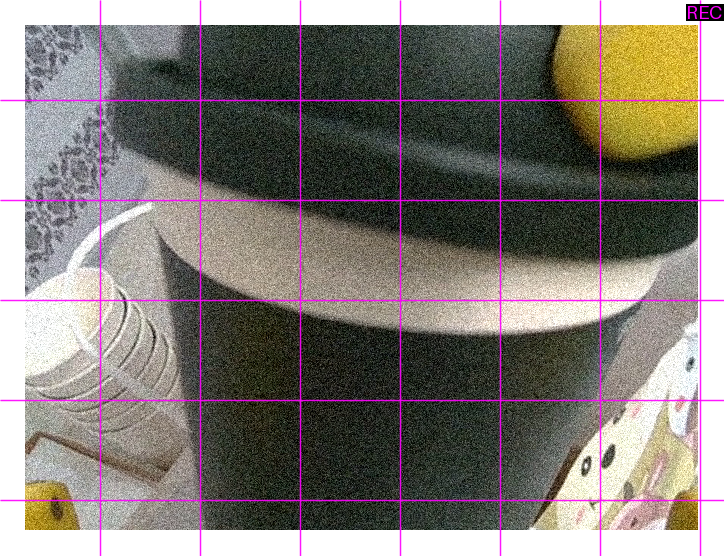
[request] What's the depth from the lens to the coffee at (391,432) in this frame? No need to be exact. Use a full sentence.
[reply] The coffee at (391,432) sits 7 cm from the camera.
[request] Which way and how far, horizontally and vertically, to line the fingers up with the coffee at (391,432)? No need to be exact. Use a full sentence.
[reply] Aligning the claw with the coffee at (391,432) in the end effector's frame takes 0 cm right and 3 cm up.
